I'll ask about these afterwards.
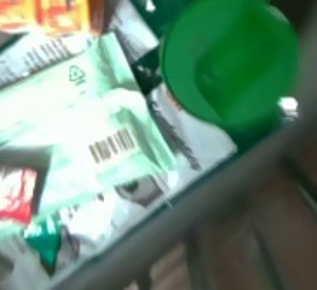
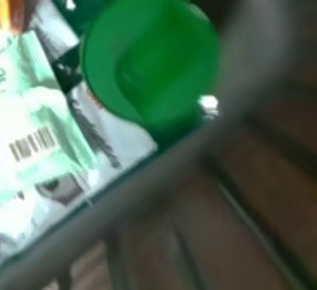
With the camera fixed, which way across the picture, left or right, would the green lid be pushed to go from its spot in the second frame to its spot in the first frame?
Right
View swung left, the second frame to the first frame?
Yes
